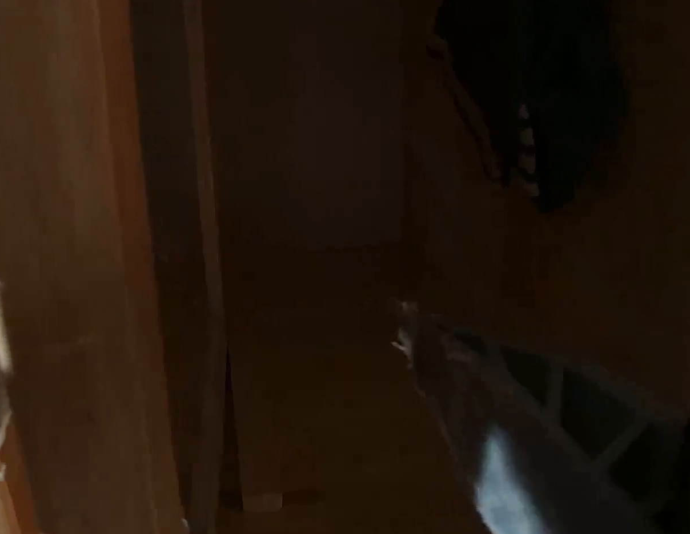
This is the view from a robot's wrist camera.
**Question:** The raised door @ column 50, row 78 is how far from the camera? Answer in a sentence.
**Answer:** It's roughly 0.059 m from the lens.

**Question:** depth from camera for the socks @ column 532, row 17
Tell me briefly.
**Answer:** About 0.184 m.

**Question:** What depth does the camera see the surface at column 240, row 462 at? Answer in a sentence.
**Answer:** It's roughly 0.220 m from the lens.

